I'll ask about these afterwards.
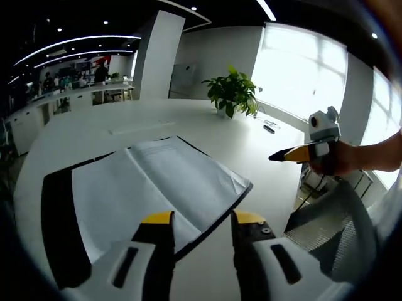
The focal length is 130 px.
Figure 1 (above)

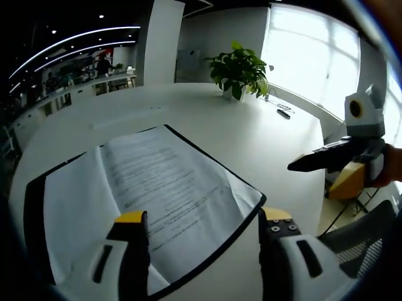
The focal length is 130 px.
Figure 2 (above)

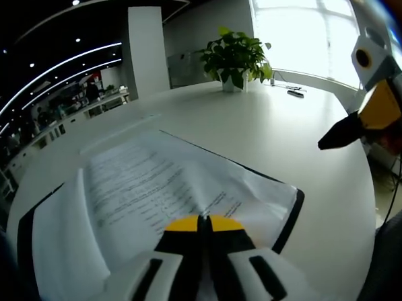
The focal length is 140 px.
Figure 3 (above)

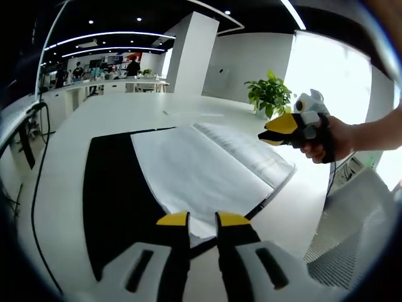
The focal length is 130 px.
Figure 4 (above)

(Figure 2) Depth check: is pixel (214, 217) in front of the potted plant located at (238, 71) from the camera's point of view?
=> Yep.
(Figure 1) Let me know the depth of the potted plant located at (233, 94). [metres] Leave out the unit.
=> 0.76
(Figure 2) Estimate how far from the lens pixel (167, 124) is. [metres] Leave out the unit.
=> 0.37
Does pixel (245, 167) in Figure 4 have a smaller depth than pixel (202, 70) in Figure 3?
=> Yep.
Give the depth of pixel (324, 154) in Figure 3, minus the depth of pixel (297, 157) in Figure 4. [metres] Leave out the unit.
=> -0.23
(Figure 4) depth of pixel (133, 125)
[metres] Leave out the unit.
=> 0.35
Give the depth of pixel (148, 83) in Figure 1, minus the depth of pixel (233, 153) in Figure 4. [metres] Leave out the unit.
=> 2.06
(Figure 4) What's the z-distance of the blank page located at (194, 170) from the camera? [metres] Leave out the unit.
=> 0.23
